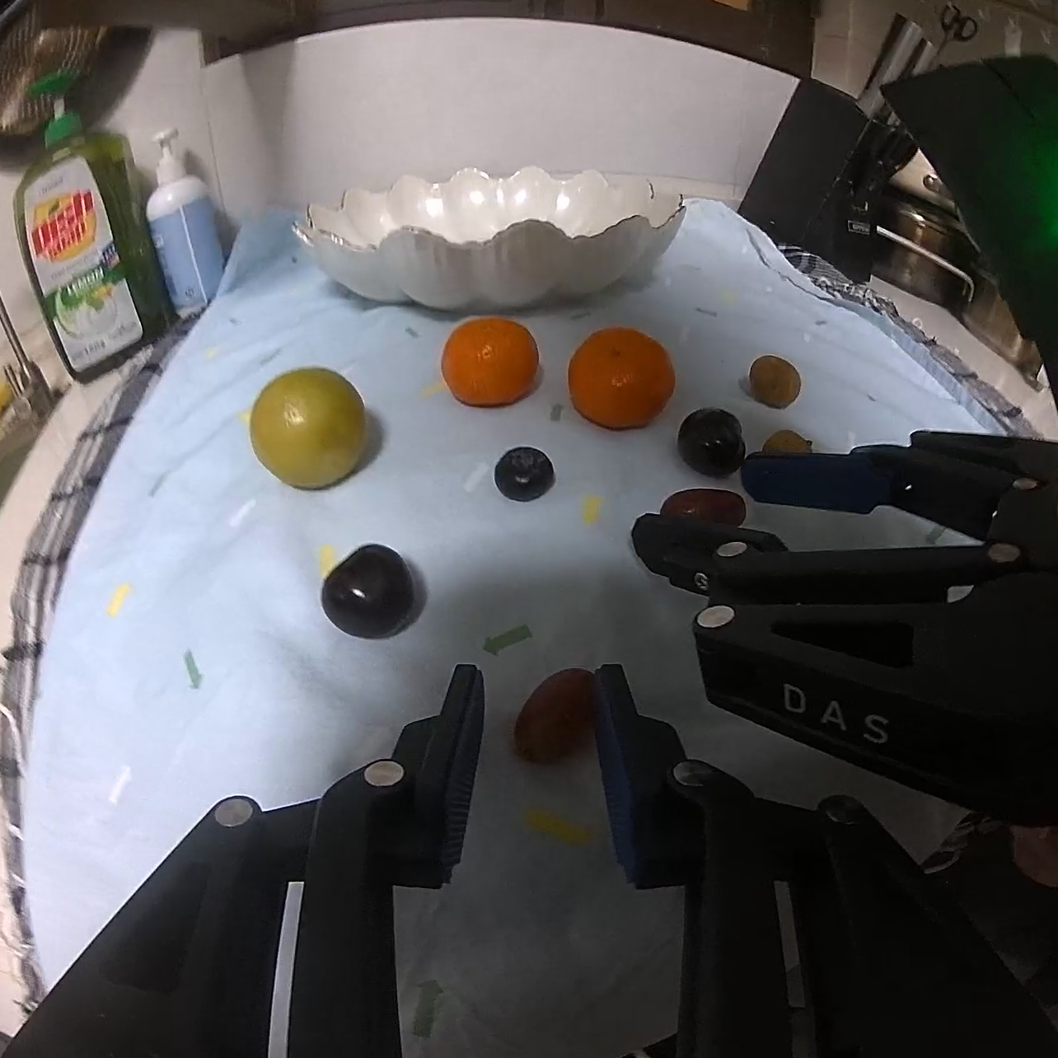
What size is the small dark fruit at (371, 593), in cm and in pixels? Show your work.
Real span ≈ 2.6 cm
Endpoints: (340, 562), (403, 626)
Span in pixels = sqrt((403 - 340)^2 + (626 - 562)^2) = 90 px
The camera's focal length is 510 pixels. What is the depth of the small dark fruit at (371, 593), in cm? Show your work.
Depth = focal length * real span / span in pixels = 510 * 2.6 / 90 = 14.7 cm
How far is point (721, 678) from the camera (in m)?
0.084
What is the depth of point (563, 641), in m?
0.149
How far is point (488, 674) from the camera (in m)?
0.141
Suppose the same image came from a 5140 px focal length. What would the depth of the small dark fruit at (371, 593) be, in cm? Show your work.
Depth = focal length * real span / span in pixels = 5140 * 2.6 / 90 = 148.5 cm
